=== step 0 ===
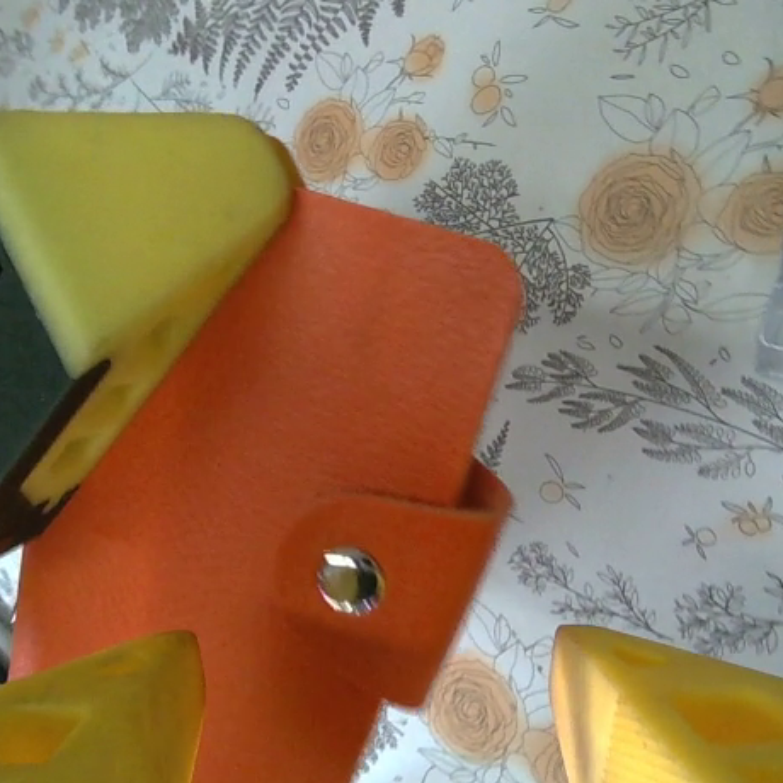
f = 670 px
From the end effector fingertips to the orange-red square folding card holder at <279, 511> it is 0.03 m.
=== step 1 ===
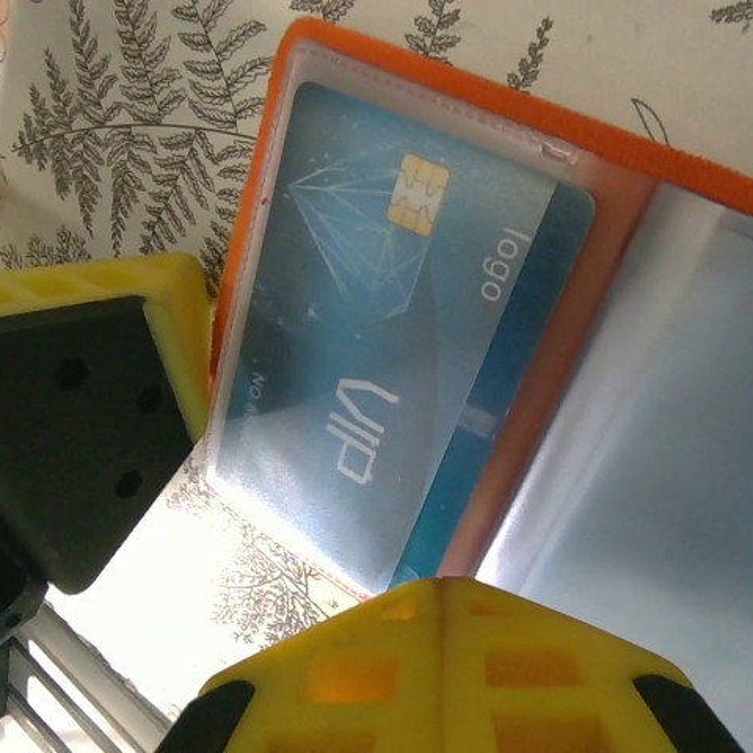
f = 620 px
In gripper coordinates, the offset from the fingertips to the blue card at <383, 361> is 0.01 m to the left, 0.03 m up and 0.03 m forward.
